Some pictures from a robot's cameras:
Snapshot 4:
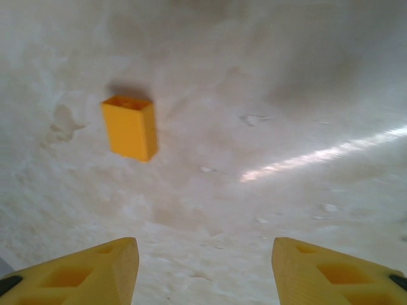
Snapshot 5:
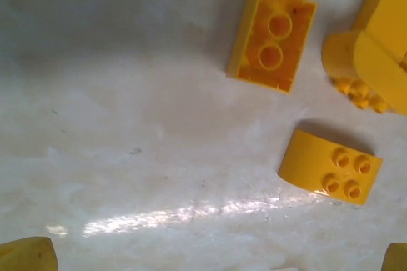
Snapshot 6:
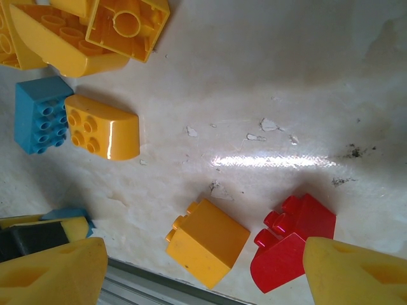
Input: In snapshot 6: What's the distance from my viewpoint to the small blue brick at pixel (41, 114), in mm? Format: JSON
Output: {"result_mm": 186}
